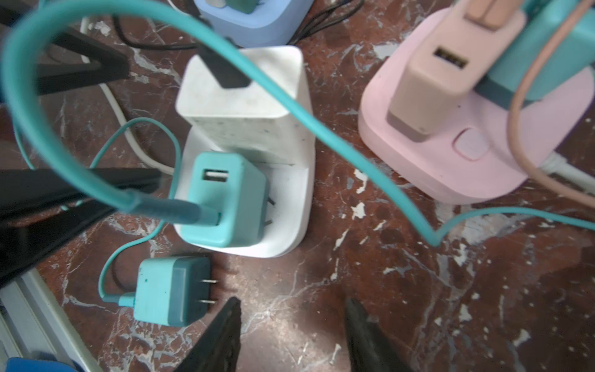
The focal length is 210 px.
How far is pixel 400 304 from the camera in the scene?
5.31 inches

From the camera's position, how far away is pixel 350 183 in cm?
15.7

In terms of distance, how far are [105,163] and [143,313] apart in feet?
0.51

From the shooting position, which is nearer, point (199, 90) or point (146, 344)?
point (199, 90)

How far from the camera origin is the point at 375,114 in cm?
13.1

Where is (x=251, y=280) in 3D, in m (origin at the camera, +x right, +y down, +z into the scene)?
(-0.029, 0.067, 0.160)

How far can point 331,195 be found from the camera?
6.24 inches

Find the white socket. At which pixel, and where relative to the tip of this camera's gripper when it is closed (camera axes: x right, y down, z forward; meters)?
[290, 209], offset (0.001, -0.037, 0.039)

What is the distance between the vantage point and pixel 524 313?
120 millimetres

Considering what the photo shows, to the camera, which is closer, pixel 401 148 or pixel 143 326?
pixel 401 148

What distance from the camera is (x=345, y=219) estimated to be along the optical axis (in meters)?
0.15

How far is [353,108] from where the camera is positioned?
168 mm

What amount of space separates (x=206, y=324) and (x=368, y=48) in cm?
24.4

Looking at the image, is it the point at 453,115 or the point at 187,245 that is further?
the point at 187,245

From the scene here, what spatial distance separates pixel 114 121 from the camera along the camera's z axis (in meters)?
0.23

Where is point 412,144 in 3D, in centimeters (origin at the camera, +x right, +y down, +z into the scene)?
(7.1, -2.3, 12.1)

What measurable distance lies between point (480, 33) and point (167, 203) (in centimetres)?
12.6

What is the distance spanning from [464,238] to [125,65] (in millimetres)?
240
